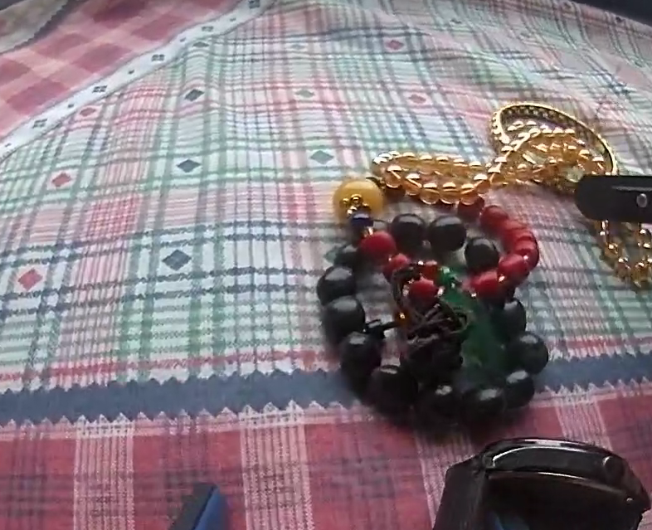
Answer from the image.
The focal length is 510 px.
> Can you see whether the point at (255, 318) or the point at (123, 144) is farther from the camera?
the point at (123, 144)
> Depth to the point at (510, 143), please. A rough figure will do. Say it as you would aloud.
twenty centimetres
> Nearer to camera: the point at (237, 126), or the point at (462, 58)?
the point at (237, 126)
> Range to the point at (542, 52)? A rough figure will do. Say it as you would aloud.
thirty centimetres
> How much distance separates the camera from the point at (107, 217)? A rough figure will do. Say it as you would aloud.
eighteen centimetres
